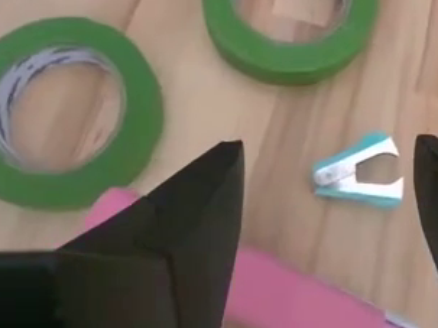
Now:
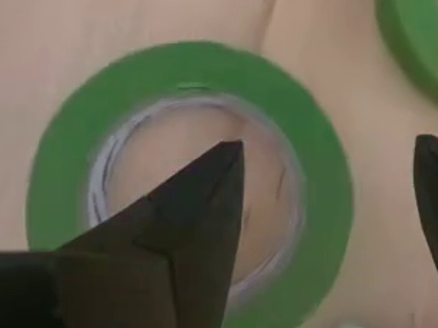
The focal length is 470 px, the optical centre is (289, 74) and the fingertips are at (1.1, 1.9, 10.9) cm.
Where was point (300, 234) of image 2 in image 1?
[120, 129]
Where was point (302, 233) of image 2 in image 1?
[122, 128]
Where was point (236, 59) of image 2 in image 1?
[97, 28]
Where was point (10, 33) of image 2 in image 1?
out of view
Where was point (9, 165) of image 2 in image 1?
out of view
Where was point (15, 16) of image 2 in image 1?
out of view
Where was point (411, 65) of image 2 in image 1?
[215, 40]
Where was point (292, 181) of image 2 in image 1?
[120, 102]
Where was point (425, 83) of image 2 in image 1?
[225, 53]
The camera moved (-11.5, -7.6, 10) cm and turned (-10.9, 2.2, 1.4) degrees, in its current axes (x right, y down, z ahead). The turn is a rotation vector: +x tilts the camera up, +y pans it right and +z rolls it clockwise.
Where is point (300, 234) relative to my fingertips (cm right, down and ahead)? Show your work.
Same point in image 1: (120, 129)
Lens distortion: small
With the camera's turn undone = (120, 129) rotated by (10.9, -2.2, -1.4) degrees = (101, 44)
Shift in x = 101 - 300 = -199 px
Pixels from centre = 101 - 289 = -188 px
Depth = (focal length * move right - pixels from centre * move ahead) / shift = (470 * (-11.5) - (-188) * 10) / (-199) = (-5405 - (-1880)) / (-199) = -3525 / (-199) = 17.7 cm
Right of the camera = (x - centre x) * depth / focal length = (300 - 289) * 17.7 / 470 = 0.4 cm
Down from the camera = (y - centre y) * depth / focal length = (234 - 74) * 17.7 / 470 = 6.0 cm
From the fingertips = (right, down, depth) - fingertips = (0.4, 6.0, 17.7) - (1.1, 1.9, 10.9) = (-0.7, 4.1, 6.8) cm
Would the fingertips close on that exact spot? no
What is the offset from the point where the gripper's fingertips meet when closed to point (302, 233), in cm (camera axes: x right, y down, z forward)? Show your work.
Same point in image 1: (122, 128)
Lens distortion: small
With the camera's turn undone = (122, 128) rotated by (10.9, -2.2, -1.4) degrees = (102, 43)
Shift in x = 102 - 302 = -200 px
Pixels from centre = 102 - 289 = -187 px
Depth = (focal length * move right - pixels from centre * move ahead) / shift = (470 * (-11.5) - (-187) * 10) / (-200) = (-5405 - (-1870)) / (-200) = -3535 / (-200) = 17.7 cm
Right of the camera = (x - centre x) * depth / focal length = (302 - 289) * 17.7 / 470 = 0.5 cm
Down from the camera = (y - centre y) * depth / focal length = (233 - 74) * 17.7 / 470 = 6.0 cm
From the fingertips = (right, down, depth) - fingertips = (0.5, 6.0, 17.7) - (1.1, 1.9, 10.9) = (-0.6, 4.1, 6.8) cm
Would the fingertips close on that exact spot? no
